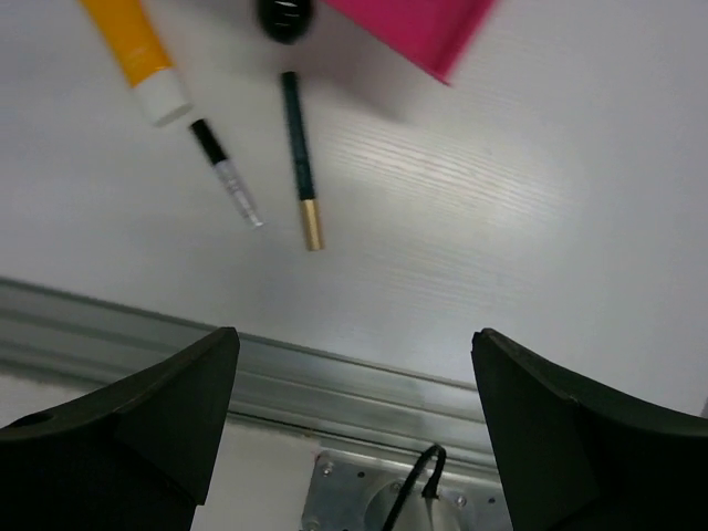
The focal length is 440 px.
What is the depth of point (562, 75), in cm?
32.2
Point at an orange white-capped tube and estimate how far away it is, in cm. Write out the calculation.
Position in the image: (124, 24)
Edge pixels: (119, 64), (160, 41)
Size in pixels = √((160 - 119)² + (64 - 41)²) = 47 px
Physical size ≈ 3.3 cm
Depth = focal length × physical size / size in pixels = 440 × 3.3 / 47 = 30.9 cm
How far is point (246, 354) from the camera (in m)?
0.363
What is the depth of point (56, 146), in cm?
32.4
